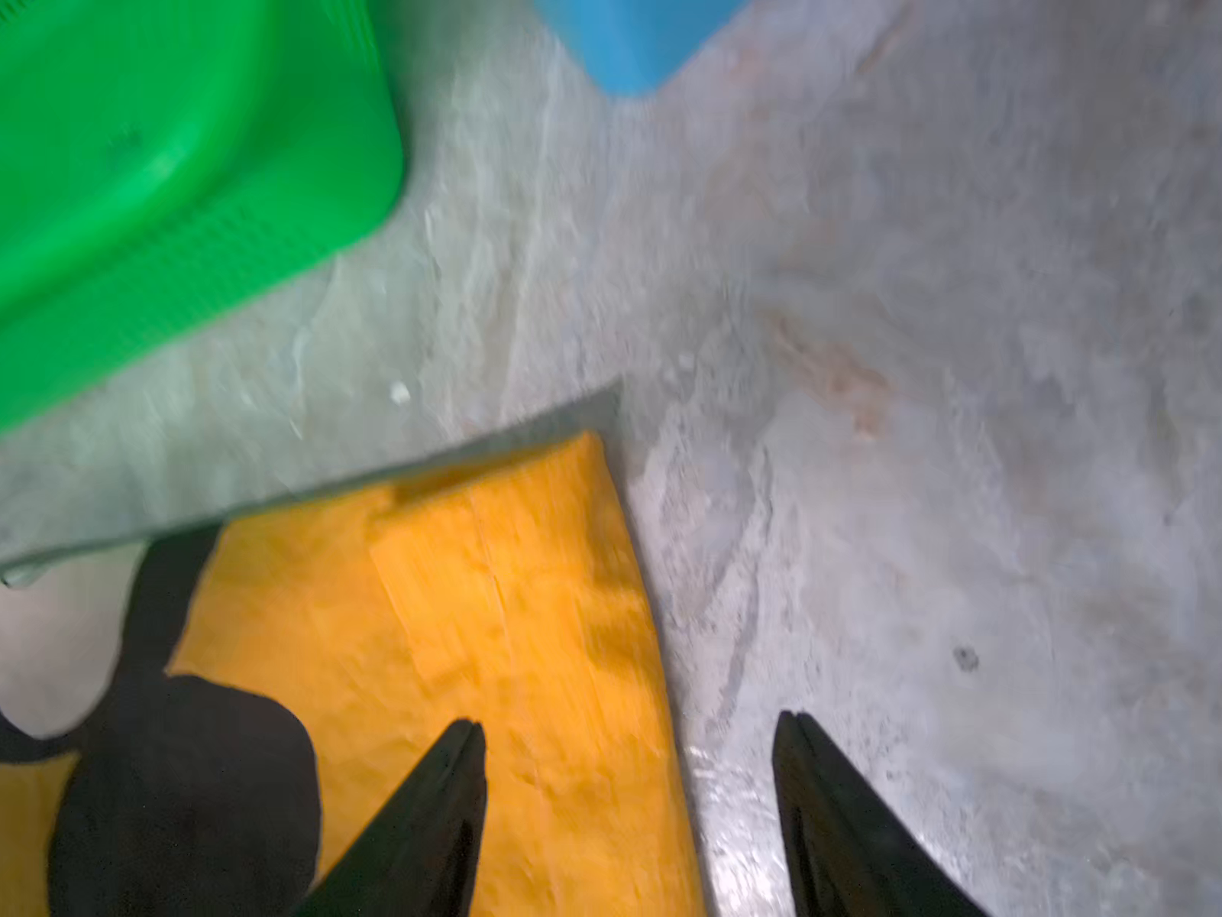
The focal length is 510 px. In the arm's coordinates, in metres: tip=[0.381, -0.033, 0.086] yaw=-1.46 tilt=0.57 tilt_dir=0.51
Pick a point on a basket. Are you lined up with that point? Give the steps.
Basket: pixel (130, 157)
Going straight down, the gripper lands at: (674, 626)
Error right in the image ≈ -0.146 m
Error up in the image ≈ 0.131 m
Image right, in the arm's axes = (cos(yaw), sin(yaw)) = (cos(-1.46), sin(-1.46)) = (0.111, -0.994)
Image up, in the arm's axes = (-sin(yaw), cos(yaw)) = (0.994, 0.111)
Move = error right · image right + error up · image up = -0.146 · (0.111, -0.994) + 0.131 · (0.994, 0.111) = (0.114, 0.160) m
New position = tip + move = (0.381, -0.033) + (0.114, 0.160) = (0.495, 0.127) m
Distance to move = √(0.114² + 0.160²) = 0.196 m
Lined up (within 0.02 m)? 0.196 ≥ 0.02, so no
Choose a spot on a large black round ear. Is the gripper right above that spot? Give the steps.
Large black round ear: pixel (187, 829)
Going straight down, the gripper lands at: (674, 626)
Error right in the image ≈ -0.212 m
Error up in the image ≈ -0.095 m
Image right, in the arm's axes = (cos(yaw), sin(yaw)) = (cos(-1.46), sin(-1.46)) = (0.111, -0.994)
Image up, in the arm's axes = (-sin(yaw), cos(yaw)) = (0.994, 0.111)
Move = error right · image right + error up · image up = -0.212 · (0.111, -0.994) + (-0.095) · (0.994, 0.111) = (-0.118, 0.200) m
New position = tip + move = (0.381, -0.033) + (-0.118, 0.200) = (0.263, 0.167) m
Distance to move = √((-0.118)² + 0.200²) = 0.232 m
Lined up (within 0.02 m)? 0.232 ≥ 0.02, so no
